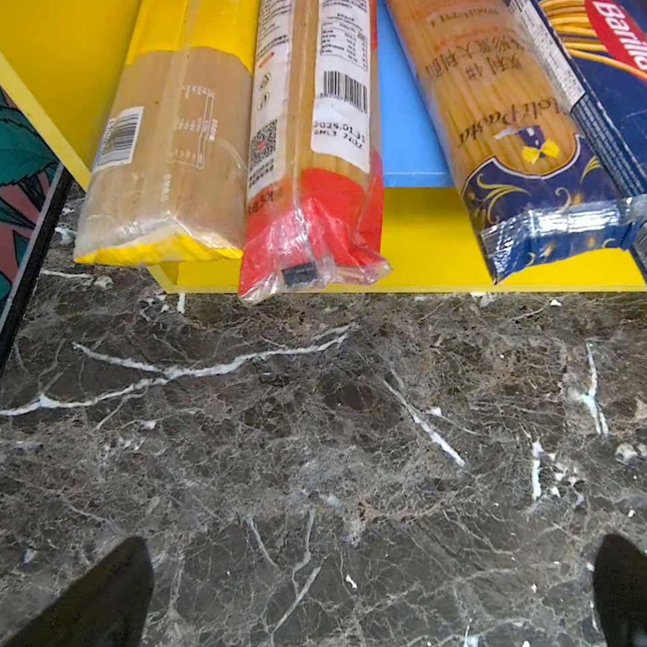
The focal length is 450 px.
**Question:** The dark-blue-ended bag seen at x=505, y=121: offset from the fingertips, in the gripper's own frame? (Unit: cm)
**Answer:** 7.5 to the right, 6.0 up, 19.3 forward

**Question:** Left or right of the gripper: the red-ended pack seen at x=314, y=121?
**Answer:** left

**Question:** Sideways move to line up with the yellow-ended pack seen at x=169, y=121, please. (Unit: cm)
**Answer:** 10.3 to the left

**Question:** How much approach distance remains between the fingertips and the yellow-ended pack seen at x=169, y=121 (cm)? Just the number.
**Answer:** 19.5

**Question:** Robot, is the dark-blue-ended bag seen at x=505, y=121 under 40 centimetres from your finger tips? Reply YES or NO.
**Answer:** YES

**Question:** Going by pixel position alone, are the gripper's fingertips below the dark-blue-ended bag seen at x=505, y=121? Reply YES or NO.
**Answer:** YES

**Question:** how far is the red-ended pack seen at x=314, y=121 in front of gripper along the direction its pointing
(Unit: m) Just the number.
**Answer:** 0.188

